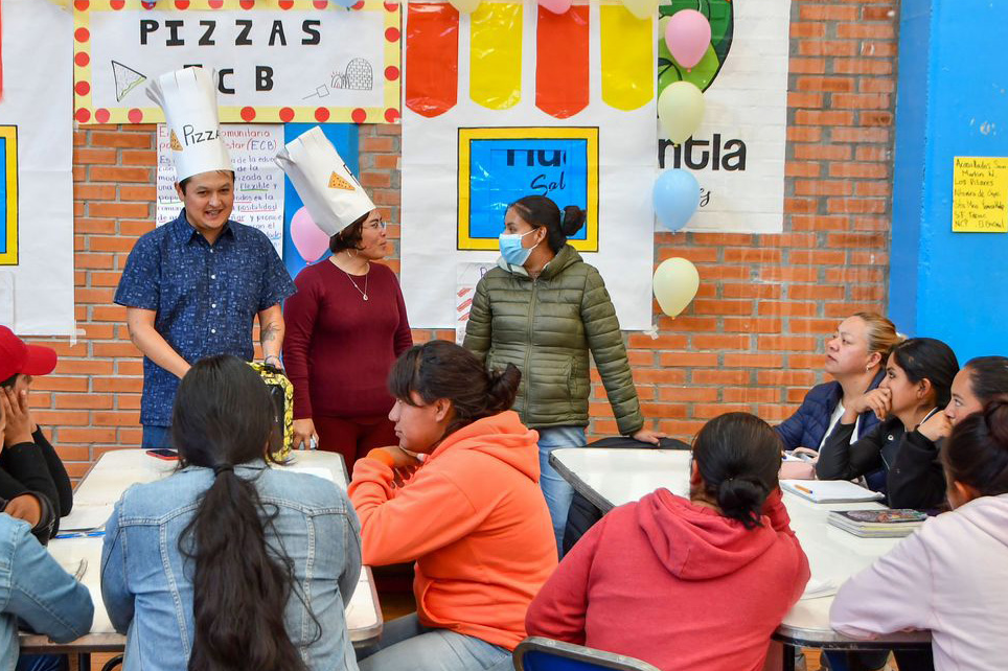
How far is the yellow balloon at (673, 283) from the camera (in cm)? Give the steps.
Edges: (675, 257), (675, 317)
Real span ≈ 23.6 cm
Span in the image = 317 - 257 = 60 px
Focal length ≈ 1020 px
Distance = focal length × real span / span in the image = 1020 × 23.6 / 60 = 401.2 cm
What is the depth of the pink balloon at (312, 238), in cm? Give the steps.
Edges: (292, 217), (322, 256)
Real span ≈ 19.0 cm
Span in the image = √((322 - 292)² + (256 - 217)²) = 49 px
Distance = focal length × real span / span in the image = 1020 × 19.0 / 49 = 395.5 cm
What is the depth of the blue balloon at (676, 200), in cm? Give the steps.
Edges: (676, 168), (676, 231)
Real span ≈ 24.3 cm
Span in the image = 231 - 168 = 63 px
Distance = focal length × real span / span in the image = 1020 × 24.3 / 63 = 393.4 cm
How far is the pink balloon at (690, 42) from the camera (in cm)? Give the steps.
Edges: (687, 9), (687, 68)
Real span ≈ 22.7 cm
Span in the image = 68 - 9 = 59 px
Distance = focal length × real span / span in the image = 1020 × 22.7 / 59 = 392.4 cm
